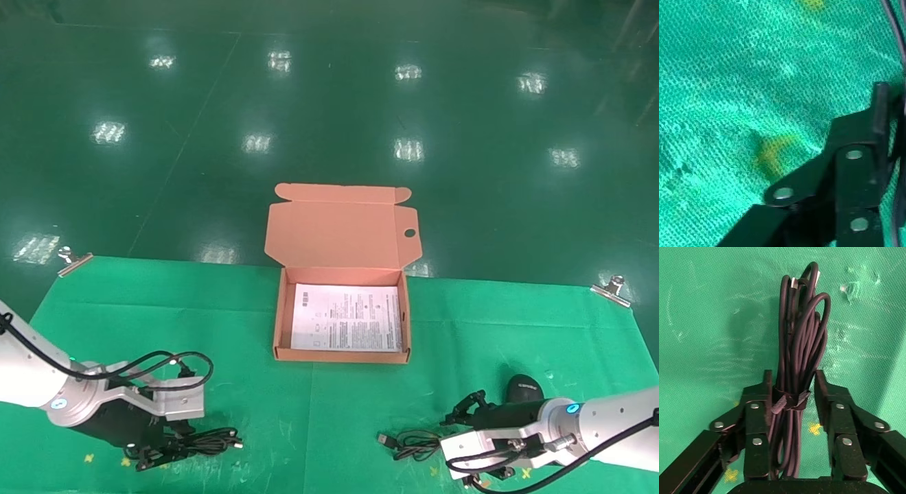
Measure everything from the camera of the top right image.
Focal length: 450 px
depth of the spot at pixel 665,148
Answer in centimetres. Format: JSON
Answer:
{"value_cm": 15.5}
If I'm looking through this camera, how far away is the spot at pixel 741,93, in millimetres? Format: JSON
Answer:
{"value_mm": 152}
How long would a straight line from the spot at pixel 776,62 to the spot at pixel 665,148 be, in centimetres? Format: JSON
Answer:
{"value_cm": 4.3}
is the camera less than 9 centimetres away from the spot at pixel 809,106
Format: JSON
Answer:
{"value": false}
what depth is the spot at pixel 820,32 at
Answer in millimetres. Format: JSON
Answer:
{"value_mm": 149}
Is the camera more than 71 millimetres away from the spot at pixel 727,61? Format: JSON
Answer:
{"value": true}
